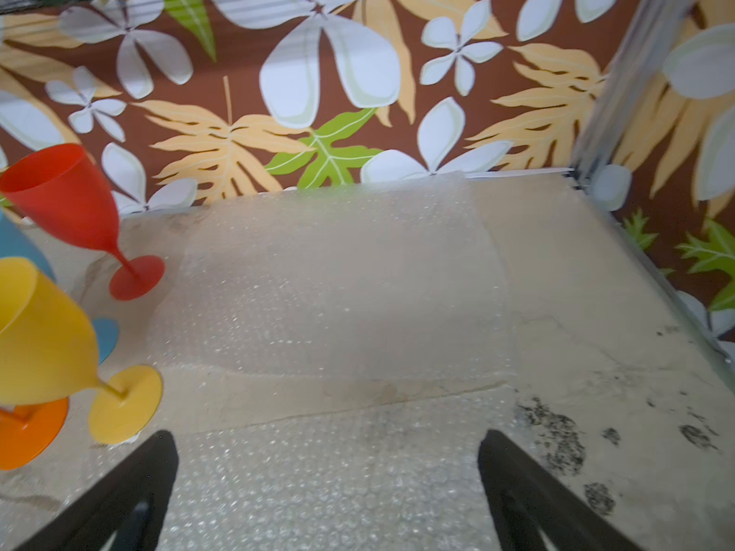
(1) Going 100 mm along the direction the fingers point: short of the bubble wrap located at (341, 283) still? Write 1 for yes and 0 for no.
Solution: 1
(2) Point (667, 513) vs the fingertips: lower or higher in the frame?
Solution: Point (667, 513) is lower in the frame.
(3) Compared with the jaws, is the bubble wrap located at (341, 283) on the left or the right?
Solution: Easy: right.
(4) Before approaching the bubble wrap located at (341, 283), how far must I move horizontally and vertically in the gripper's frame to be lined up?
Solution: It's 17 mm right and 98 mm down.
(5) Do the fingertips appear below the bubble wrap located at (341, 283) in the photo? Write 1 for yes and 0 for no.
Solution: 1.
